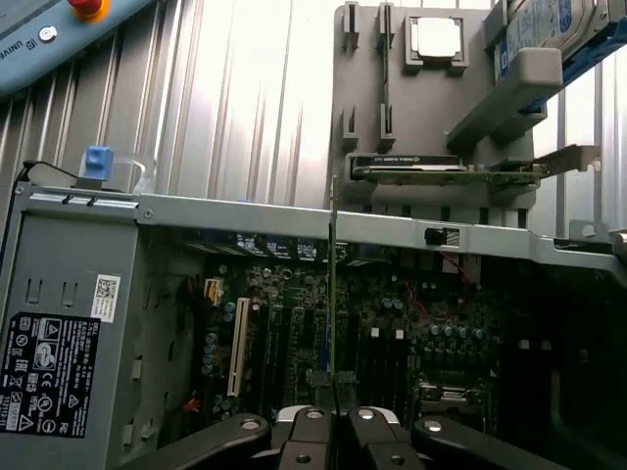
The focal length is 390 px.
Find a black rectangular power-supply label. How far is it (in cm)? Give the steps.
Location: (44, 372)
Edges: (42, 435), (53, 315)
Apparent span = √((53 − 42)² + (435 − 315)²) = 121 px
Actual span ≈ 6.4 cm
Distance = focal length × actual span ÷ apparent span = 390 × 6.4 ÷ 121 = 20.6 cm
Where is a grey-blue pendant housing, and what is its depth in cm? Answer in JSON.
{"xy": [44, 33], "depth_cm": 36.4}
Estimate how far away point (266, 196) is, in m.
0.387
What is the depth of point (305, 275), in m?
0.364
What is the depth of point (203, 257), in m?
0.353
